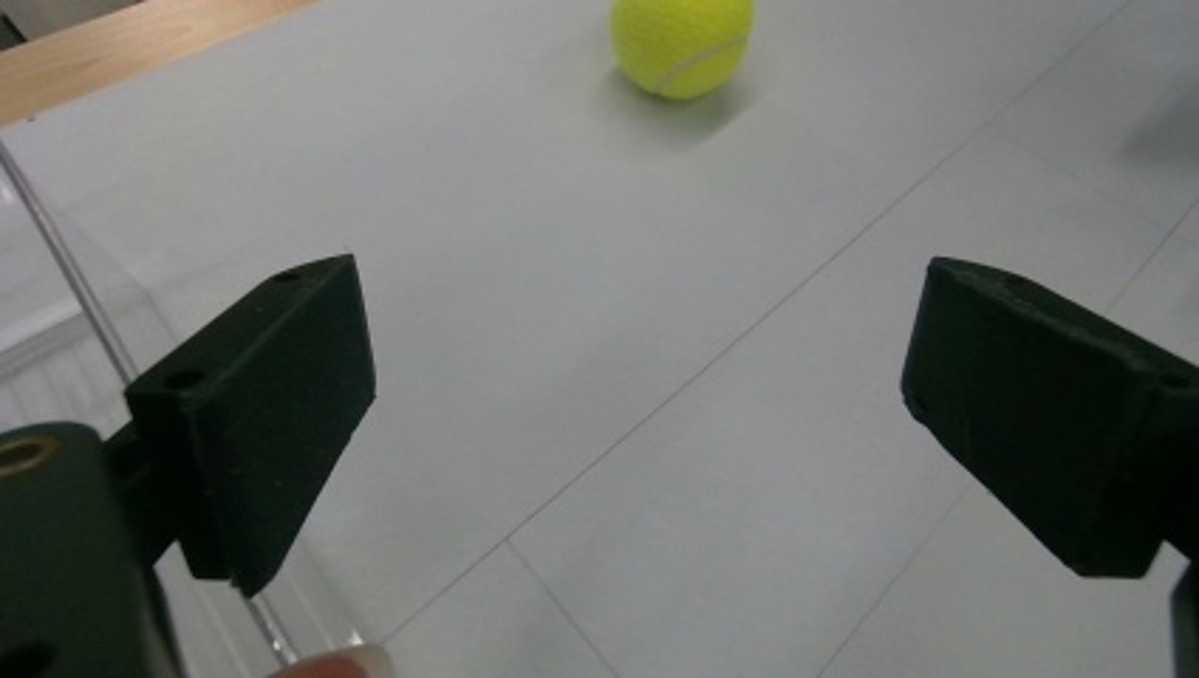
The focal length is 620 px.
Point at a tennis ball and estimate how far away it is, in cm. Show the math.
Pixel: (682, 43)
Endpoints: (615, 50), (745, 50)
Span in pixels = 745 − 615 = 130 px
Actual span ≈ 5.9 cm
Distance from the camera = focal length × actual span / span in pixels = 620 × 5.9 / 130 = 28.1 cm
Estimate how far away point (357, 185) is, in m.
0.27
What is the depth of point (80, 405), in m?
0.21
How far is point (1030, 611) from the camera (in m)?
0.19
